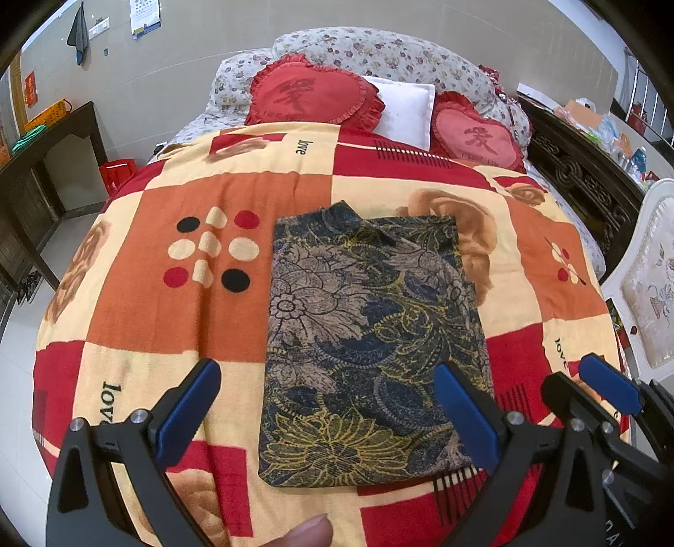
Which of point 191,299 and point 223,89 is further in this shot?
point 223,89

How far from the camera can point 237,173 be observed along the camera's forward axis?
0.350m

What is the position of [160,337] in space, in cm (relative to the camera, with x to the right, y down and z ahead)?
(-17.7, 5.5, 22.2)

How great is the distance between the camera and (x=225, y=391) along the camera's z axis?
209 mm

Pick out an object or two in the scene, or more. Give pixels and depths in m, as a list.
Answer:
- blanket [168,295]: 0.248 m
- garment [371,336]: 0.226 m

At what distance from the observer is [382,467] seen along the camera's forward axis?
16.2 centimetres

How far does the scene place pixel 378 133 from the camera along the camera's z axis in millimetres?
664

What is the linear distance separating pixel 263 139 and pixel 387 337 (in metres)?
0.409

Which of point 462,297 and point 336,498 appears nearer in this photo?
point 336,498

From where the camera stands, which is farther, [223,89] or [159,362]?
[223,89]

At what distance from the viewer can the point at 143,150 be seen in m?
1.142

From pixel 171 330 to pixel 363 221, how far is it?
0.244 meters

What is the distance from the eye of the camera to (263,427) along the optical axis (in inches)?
7.07

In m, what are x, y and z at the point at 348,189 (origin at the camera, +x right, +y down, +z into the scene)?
(0.024, -0.131, 0.338)

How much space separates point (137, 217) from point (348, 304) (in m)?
0.343

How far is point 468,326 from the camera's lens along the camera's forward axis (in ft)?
0.771

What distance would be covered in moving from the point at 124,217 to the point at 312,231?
1.034 ft

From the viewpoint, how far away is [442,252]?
0.997ft
